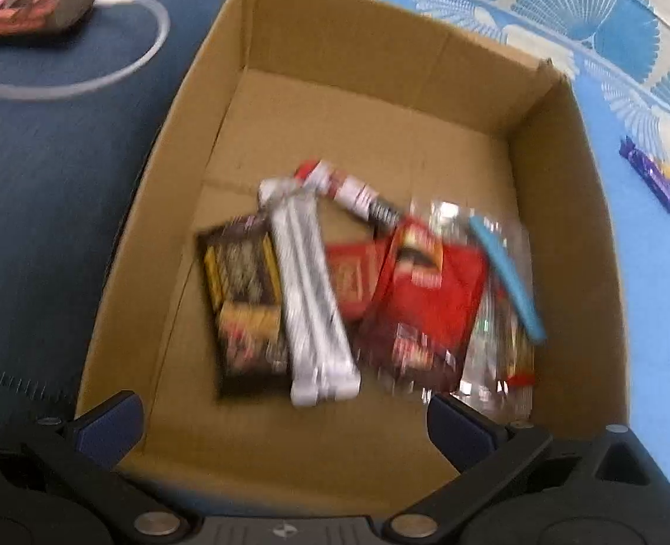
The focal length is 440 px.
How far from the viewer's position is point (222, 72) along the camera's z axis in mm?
289

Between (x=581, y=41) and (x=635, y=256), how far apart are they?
35.2cm

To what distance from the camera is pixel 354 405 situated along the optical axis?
0.881 feet

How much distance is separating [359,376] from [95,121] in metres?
0.211

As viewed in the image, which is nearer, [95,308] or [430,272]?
[95,308]

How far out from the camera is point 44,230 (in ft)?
0.604

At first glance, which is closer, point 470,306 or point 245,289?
point 245,289

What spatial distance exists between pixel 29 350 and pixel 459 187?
335 millimetres

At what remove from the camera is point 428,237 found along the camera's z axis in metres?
0.310

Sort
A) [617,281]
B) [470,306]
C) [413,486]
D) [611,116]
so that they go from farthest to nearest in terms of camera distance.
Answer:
[611,116] → [470,306] → [413,486] → [617,281]

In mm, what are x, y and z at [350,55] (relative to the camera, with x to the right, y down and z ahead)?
(16, -182, 337)

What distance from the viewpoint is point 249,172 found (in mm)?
317

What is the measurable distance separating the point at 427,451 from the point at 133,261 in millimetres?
214

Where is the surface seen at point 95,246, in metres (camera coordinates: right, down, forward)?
(-0.136, -0.016, 0.223)

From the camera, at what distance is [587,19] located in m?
0.495

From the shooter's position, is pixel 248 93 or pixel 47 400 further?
pixel 248 93

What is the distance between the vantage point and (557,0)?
48.4 centimetres

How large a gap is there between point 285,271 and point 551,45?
56.0 cm

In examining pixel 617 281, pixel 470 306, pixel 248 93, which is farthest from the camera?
pixel 248 93

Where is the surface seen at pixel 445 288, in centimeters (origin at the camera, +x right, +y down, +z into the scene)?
(7.5, 1.0, 29.0)

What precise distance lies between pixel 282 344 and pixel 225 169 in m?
0.141

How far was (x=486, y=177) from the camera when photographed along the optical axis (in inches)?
14.61

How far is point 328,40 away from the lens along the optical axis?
32.6cm
